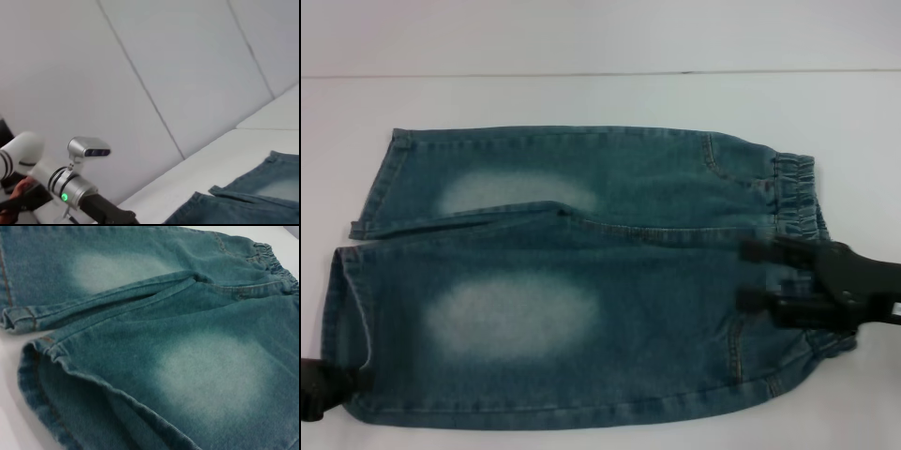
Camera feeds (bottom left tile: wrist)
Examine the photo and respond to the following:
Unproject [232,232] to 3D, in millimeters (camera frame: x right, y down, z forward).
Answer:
(183, -228, 612)

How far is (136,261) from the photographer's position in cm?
36.7

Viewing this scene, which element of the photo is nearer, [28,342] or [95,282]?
[28,342]

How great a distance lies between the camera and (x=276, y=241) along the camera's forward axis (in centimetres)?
71.3

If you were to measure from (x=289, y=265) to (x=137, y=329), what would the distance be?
0.507 m

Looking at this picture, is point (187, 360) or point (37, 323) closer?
point (37, 323)

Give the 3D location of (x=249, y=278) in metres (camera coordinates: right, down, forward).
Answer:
(0.165, -0.099, 0.462)

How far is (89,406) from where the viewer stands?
0.686ft

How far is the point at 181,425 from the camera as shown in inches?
9.06

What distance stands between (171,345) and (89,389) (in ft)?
0.339

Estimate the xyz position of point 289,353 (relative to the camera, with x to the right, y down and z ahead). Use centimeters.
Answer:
(18.5, 1.8, 37.3)

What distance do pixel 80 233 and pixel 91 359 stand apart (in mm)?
192

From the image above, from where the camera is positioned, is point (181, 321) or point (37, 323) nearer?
point (37, 323)

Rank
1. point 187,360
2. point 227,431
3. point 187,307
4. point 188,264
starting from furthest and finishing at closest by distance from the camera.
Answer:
point 188,264 > point 187,307 > point 187,360 > point 227,431

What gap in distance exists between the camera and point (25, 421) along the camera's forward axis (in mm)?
188

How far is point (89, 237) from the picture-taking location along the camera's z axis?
1.165 feet

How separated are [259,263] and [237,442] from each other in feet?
1.211

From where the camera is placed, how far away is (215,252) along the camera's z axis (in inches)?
18.93

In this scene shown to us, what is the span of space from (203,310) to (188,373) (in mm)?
104

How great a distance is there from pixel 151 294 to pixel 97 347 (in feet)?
0.316

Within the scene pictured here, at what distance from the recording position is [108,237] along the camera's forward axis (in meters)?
0.376

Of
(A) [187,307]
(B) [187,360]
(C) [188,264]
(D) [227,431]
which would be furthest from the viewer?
(C) [188,264]

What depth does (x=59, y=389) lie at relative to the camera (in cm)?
20.8
